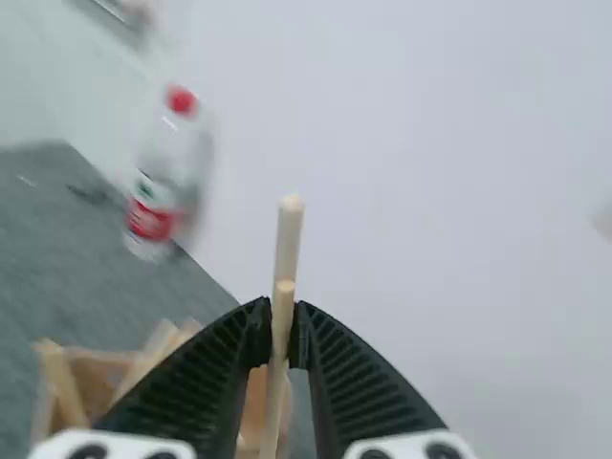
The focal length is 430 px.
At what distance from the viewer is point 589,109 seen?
1.202 ft

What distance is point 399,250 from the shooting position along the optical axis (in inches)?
19.51

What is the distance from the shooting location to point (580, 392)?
42.4cm

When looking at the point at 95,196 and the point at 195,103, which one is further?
the point at 95,196

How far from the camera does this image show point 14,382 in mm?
416

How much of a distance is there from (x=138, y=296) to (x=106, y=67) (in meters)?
0.361

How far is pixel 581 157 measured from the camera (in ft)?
1.254

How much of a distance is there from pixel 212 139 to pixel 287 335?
20.07 inches

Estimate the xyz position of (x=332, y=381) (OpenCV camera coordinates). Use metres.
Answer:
(0.007, 0.034, 0.094)

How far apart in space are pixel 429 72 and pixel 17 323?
50.5cm

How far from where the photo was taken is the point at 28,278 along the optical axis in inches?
20.71

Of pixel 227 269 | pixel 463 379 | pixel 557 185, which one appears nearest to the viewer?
pixel 557 185

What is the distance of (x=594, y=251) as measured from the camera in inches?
15.55

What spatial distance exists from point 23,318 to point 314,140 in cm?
38.2

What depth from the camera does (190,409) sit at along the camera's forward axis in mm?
84

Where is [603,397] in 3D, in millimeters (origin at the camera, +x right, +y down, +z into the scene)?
(289, 165, 413)

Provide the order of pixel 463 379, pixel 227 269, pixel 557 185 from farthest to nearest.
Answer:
1. pixel 227 269
2. pixel 463 379
3. pixel 557 185

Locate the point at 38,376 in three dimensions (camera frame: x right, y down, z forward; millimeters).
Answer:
(-260, 149, 430)

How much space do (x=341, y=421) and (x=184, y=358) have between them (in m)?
0.037

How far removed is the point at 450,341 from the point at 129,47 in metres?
0.586

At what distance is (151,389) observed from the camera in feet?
0.286

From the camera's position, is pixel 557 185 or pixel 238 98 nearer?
pixel 557 185

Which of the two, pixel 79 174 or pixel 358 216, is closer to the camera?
pixel 358 216
